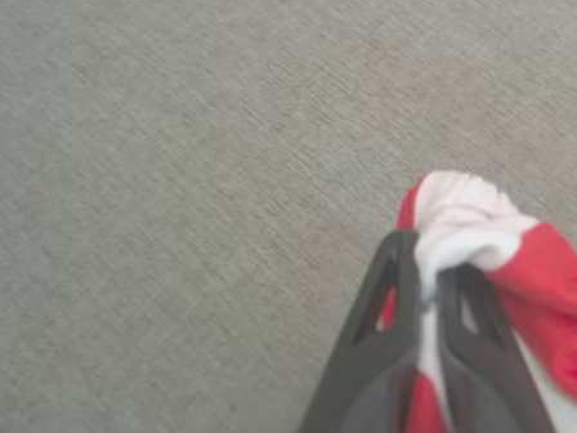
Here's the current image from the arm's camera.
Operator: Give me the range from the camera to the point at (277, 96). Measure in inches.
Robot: 9.2 inches
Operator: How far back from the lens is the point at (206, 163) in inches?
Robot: 8.8 inches
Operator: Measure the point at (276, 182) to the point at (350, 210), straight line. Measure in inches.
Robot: 1.1 inches
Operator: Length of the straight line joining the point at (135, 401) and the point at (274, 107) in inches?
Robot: 4.1 inches
